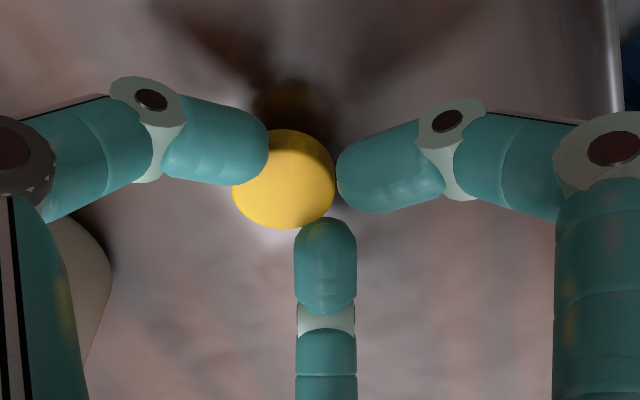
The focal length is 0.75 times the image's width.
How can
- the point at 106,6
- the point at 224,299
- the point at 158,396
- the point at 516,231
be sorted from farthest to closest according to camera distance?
the point at 158,396 → the point at 224,299 → the point at 516,231 → the point at 106,6

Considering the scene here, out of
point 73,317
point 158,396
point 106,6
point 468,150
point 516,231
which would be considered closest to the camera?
point 73,317

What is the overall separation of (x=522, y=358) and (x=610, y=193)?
0.175 m

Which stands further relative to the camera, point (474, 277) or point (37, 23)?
point (474, 277)

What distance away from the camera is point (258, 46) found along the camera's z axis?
12.2 centimetres

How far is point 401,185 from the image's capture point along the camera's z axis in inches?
4.13

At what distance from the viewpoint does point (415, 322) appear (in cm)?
20.0

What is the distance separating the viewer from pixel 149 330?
0.202 meters

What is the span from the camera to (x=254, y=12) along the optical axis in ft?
0.383

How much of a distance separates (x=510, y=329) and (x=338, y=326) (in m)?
0.102

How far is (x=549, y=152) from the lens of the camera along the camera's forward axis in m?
0.080

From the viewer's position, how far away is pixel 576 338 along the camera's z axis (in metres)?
0.059

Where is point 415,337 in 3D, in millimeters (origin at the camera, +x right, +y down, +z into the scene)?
(41, 59, 207)

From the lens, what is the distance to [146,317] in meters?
0.197

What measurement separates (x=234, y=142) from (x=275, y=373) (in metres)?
0.152

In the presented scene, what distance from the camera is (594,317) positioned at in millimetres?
58

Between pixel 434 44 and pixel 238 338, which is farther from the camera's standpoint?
pixel 238 338

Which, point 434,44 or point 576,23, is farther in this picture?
point 434,44

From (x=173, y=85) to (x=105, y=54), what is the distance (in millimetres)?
18

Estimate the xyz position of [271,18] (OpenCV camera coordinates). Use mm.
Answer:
(-12, -44, 118)

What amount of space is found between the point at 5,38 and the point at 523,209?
127 mm

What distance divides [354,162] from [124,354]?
0.529 ft

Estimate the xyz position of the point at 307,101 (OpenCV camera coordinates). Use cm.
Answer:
(-0.3, -2.7, 13.3)
